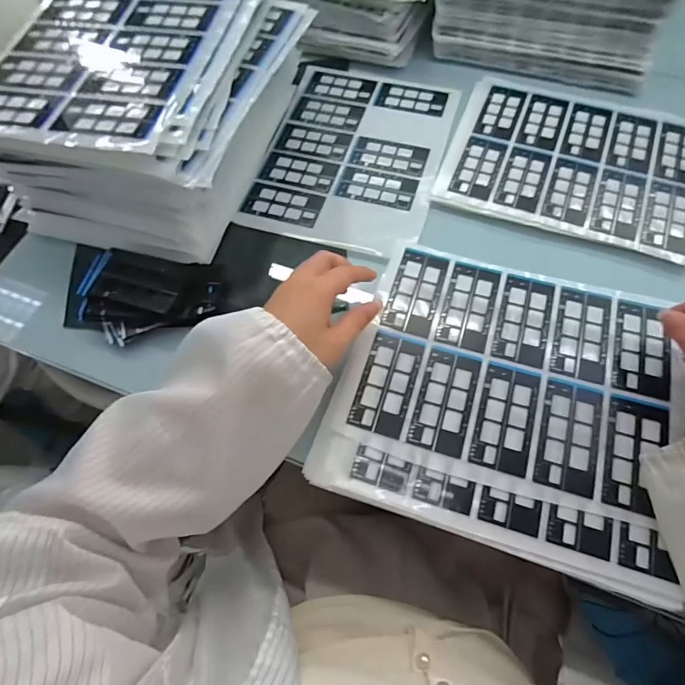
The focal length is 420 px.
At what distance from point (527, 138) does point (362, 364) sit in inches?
13.45

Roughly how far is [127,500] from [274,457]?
0.101m

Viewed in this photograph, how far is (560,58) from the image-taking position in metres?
0.501

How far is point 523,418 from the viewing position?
0.334m

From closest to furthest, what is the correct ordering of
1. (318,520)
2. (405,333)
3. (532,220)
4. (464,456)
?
(464,456), (405,333), (532,220), (318,520)

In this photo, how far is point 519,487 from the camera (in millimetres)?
313

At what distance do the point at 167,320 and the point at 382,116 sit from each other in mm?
353

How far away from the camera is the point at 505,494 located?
0.313 meters

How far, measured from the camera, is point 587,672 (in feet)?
1.086

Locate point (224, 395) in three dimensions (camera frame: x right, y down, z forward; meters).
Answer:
(-0.077, 0.035, 0.284)

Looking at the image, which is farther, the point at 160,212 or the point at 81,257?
the point at 81,257

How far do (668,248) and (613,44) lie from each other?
0.268 m

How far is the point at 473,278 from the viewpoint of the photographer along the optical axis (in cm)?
39.2

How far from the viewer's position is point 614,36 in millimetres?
472

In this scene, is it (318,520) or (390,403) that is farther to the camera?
(318,520)

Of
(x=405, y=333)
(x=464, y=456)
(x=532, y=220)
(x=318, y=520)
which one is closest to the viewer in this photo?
(x=464, y=456)

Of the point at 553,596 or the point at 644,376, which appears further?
the point at 553,596

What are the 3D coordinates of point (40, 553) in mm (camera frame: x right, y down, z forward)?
(-185, 130, 272)

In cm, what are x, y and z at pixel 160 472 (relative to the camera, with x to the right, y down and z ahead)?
(-12.1, 8.7, 29.1)

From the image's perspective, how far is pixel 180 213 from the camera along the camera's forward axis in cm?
40.4

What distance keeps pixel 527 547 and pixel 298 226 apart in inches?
14.50

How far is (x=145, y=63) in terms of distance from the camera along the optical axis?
40.4 cm

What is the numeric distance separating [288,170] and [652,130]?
421 millimetres
